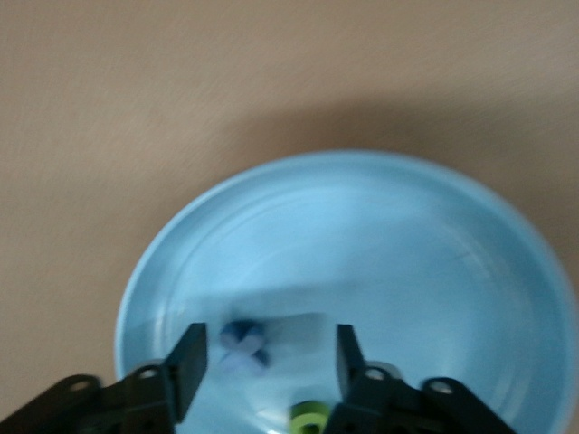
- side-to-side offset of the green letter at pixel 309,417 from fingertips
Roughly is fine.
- Right 2 cm.
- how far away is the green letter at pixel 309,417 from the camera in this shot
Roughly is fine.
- ~18 cm.
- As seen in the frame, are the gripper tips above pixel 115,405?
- Yes.
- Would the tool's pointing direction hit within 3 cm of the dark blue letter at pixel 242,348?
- Yes.
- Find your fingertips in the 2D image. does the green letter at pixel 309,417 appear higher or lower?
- Lower.
